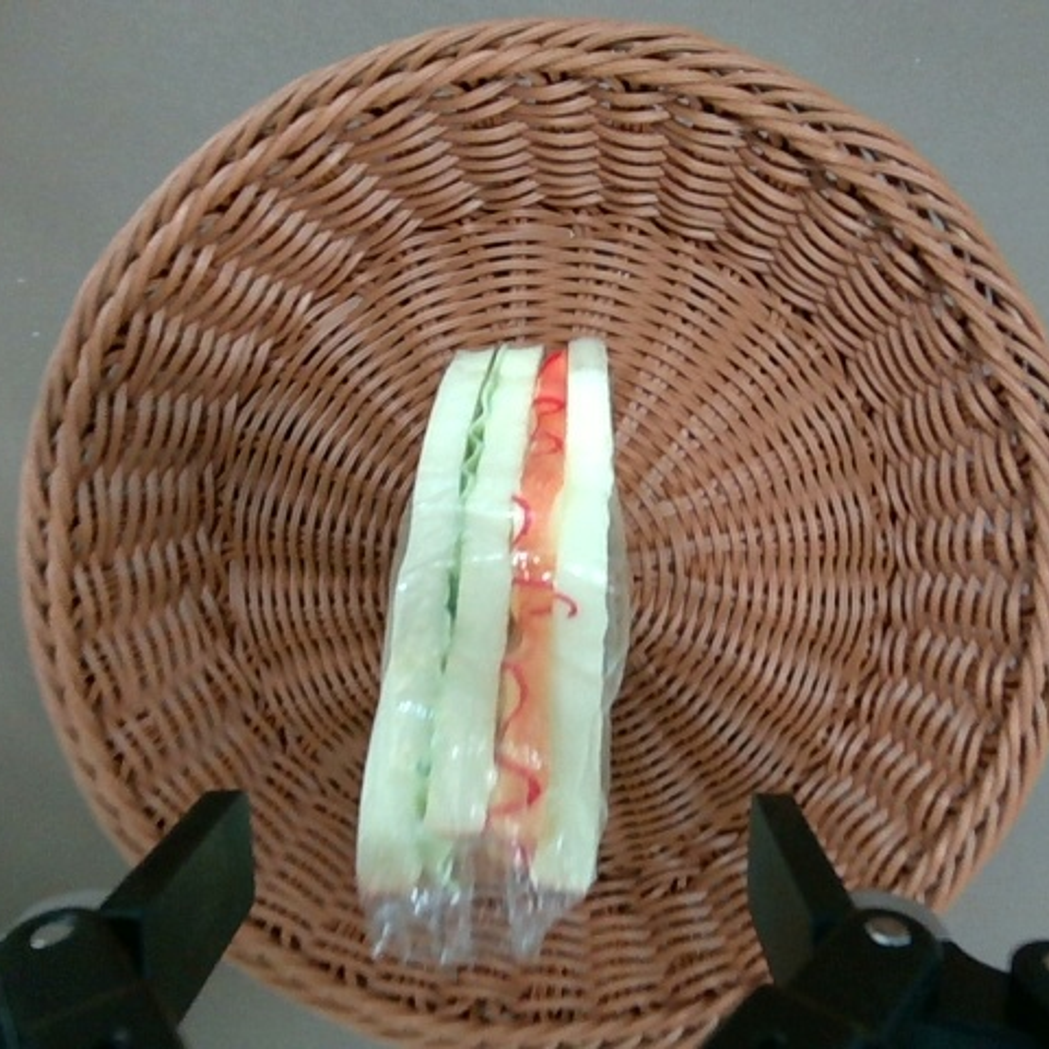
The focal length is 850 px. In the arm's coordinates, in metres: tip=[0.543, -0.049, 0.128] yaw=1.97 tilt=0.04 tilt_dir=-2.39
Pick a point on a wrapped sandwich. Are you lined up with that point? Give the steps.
Wrapped sandwich: at (501, 658)
Spot straight below the gripper: (508, 797)
Error right in the picture ≈ -0.002 m
Error up in the picture ≈ 0.023 m
Picture right, in the arm's axes = (cos(yaw), sin(yaw)) = (cos(1.97), sin(1.97)) = (-0.389, 0.921)
Picture up, in the arm's axes = (-sin(yaw), cos(yaw)) = (-0.921, -0.389)
Move = error right · picture right + error up · picture up = -0.002 · (-0.389, 0.921) + 0.023 · (-0.921, -0.389) = (-0.020, -0.011) m
Target = tip + move = (0.543, -0.049) + (-0.020, -0.011) = (0.523, -0.060) m
Distance to move = √((-0.020)² + (-0.011)²) = 0.023 m
Lined up (within 0.02 m)? 0.023 ≥ 0.02, so no
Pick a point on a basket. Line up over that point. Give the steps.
Basket: at (195, 438)
Spot straight below the gripper: (508, 797)
Error right in the picture ≈ -0.103 m
Error up in the picture ≈ 0.070 m
Picture right, in the arm's axes = (cos(yaw), sin(yaw)) = (cos(1.97), sin(1.97)) = (-0.389, 0.921)
Picture up, in the arm's axes = (-sin(yaw), cos(yaw)) = (-0.921, -0.389)
Move = error right · picture right + error up · picture up = -0.103 · (-0.389, 0.921) + 0.070 · (-0.921, -0.389) = (-0.024, -0.122) m
Target = tip + move = (0.543, -0.049) + (-0.024, -0.122) = (0.519, -0.171) m
Distance to move = √((-0.024)² + (-0.122)²) = 0.124 m
Lined up before moving (within 0.02 m)? 0.124 ≥ 0.02, so no
